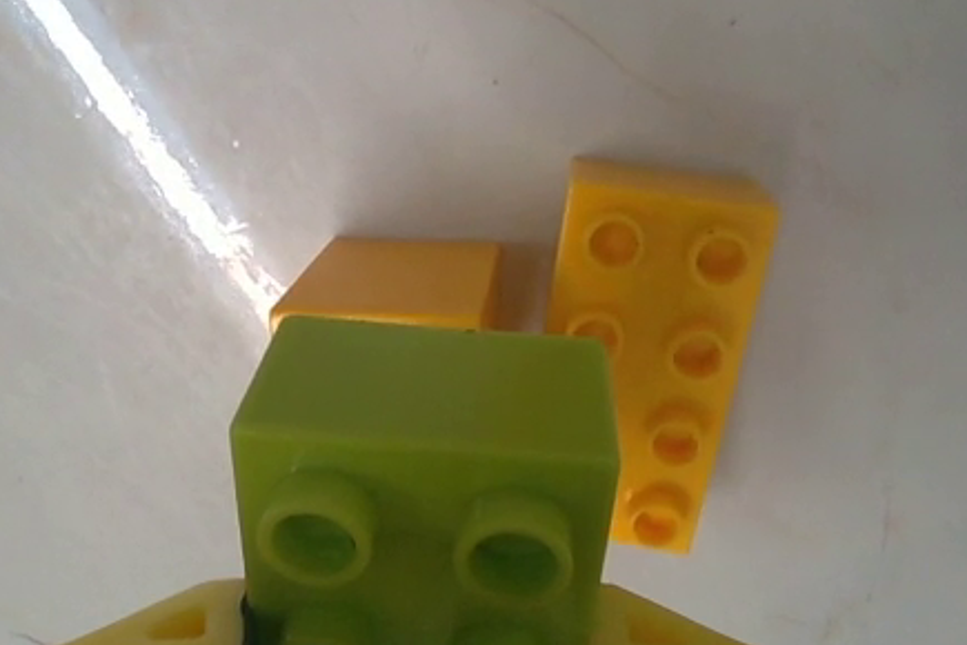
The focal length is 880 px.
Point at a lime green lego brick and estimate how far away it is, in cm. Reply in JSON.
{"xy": [427, 470], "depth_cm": 7.4}
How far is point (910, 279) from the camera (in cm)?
14.8
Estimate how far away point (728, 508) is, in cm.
17.0
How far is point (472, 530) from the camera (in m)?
0.072
